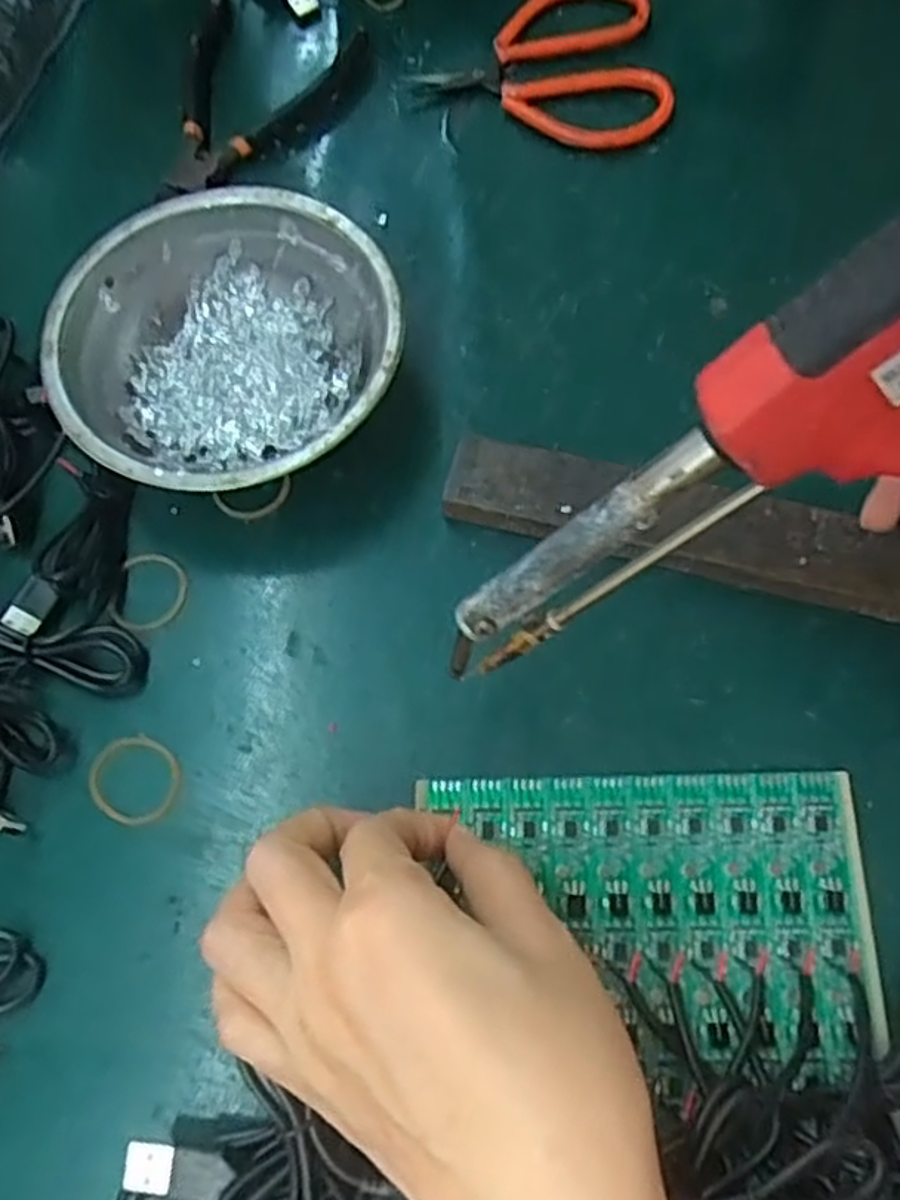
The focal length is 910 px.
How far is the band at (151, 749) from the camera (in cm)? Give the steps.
Edge pixels: (87, 781), (182, 781)
True span ≈ 3.3 cm
Span in the image = 182 − 87 = 95 px
Depth = focal length × true span ÷ span in the image = 910 × 3.3 ÷ 95 = 31.6 cm
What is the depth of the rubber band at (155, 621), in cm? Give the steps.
Edge pixels: (146, 553), (146, 634)
True span ≈ 3.0 cm
Span in the image = 634 − 553 = 81 px
Depth = focal length × true span ÷ span in the image = 910 × 3.0 ÷ 81 = 33.7 cm
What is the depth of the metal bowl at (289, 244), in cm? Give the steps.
Edge pixels: (41, 338), (402, 338)
True span ≈ 13.7 cm
Span in the image = 402 − 41 = 361 px
Depth = focal length × true span ÷ span in the image = 910 × 13.7 ÷ 361 = 34.5 cm
